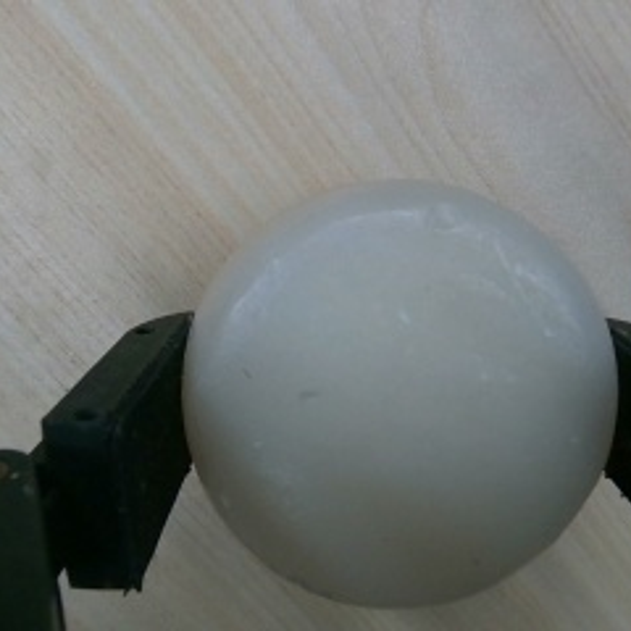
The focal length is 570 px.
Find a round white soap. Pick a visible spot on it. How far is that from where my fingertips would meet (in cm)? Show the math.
Where the fingertips would meet: pixel (383, 348), depth ≈ 11.2 cm
Round white soap: pixel (403, 377), depth ≈ 7.5 cm
Ahead = object depth - fingertip depth = 7.5 - 11.2 = -3.7 cm
Right of the fingertips ≈ 0.0 cm
Down from the fingertips ≈ 0.2 cm
Total distance = sqrt(ahead^2 + right^2 + down^2) = sqrt((-3.7)^2 + 0.0^2 + 0.2^2) = 3.7 cm
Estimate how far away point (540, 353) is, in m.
0.077
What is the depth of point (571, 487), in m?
0.081
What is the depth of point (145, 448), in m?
0.072
